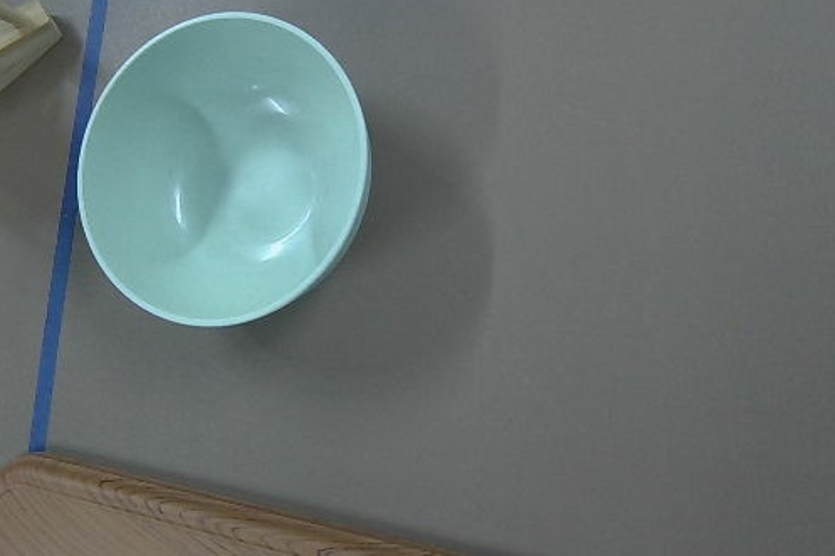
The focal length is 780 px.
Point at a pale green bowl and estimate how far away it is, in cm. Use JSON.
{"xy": [225, 160], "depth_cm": 38.6}
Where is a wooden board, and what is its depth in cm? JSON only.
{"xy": [79, 543], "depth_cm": 37.1}
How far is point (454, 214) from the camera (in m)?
0.35
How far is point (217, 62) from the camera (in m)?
0.36
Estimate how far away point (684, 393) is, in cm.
31.6
